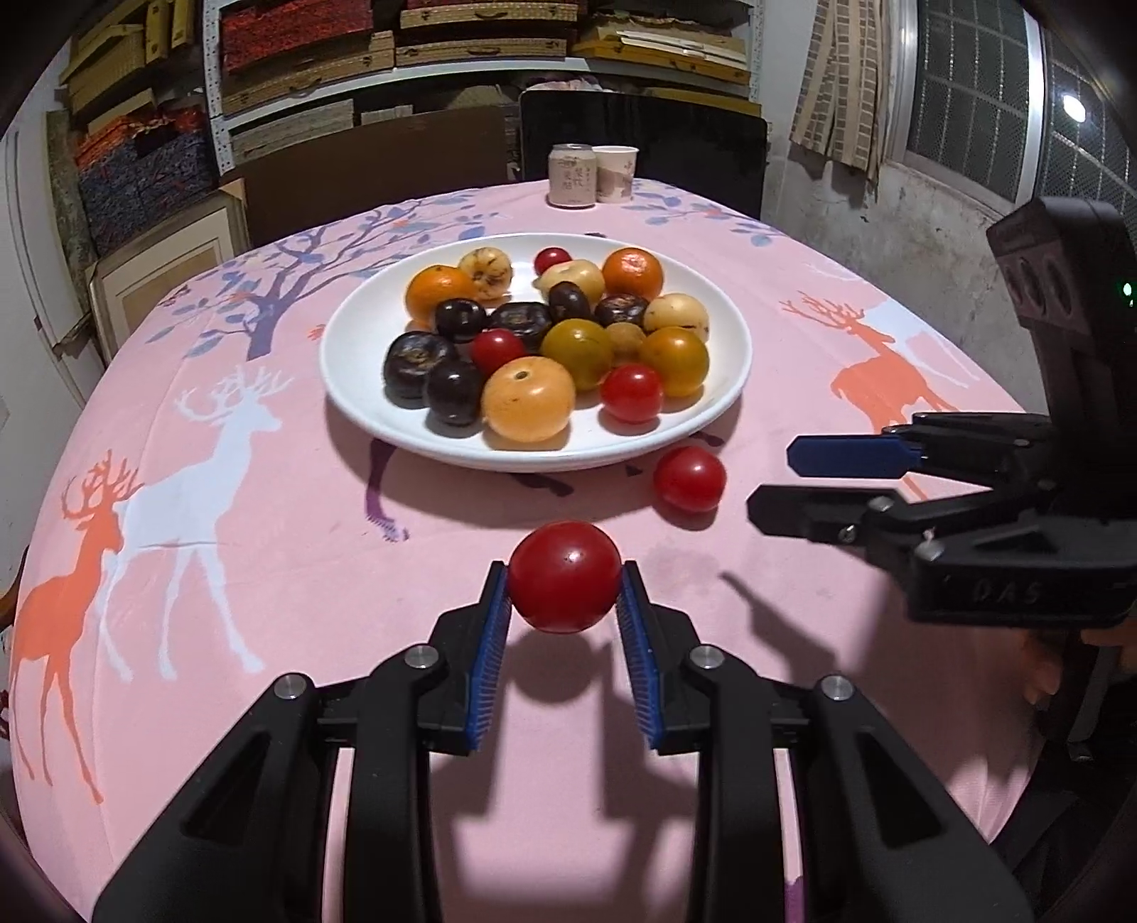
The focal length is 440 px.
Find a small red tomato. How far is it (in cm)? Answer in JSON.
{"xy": [566, 565], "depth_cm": 10.6}
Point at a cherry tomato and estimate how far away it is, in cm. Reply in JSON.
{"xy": [633, 389], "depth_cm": 19.7}
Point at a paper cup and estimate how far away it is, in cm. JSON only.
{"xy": [613, 158], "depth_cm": 48.8}
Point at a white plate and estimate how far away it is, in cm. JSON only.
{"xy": [369, 319], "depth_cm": 25.7}
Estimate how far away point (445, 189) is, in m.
1.11
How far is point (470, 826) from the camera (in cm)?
10.1
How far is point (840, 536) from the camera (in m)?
0.11
